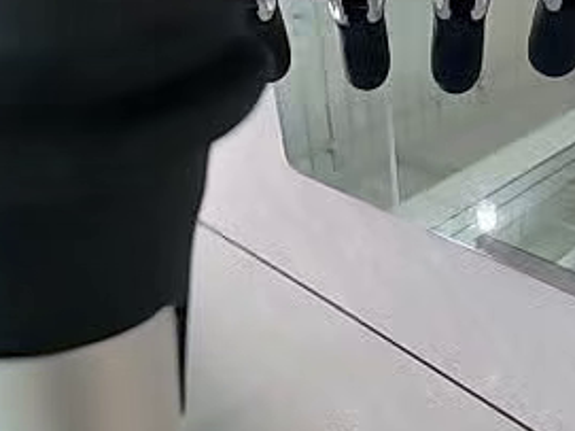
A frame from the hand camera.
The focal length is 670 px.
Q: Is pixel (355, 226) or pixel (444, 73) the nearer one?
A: pixel (444, 73)
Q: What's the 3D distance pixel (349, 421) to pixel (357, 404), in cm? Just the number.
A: 5.8
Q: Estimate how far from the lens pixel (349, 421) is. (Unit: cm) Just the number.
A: 102.5
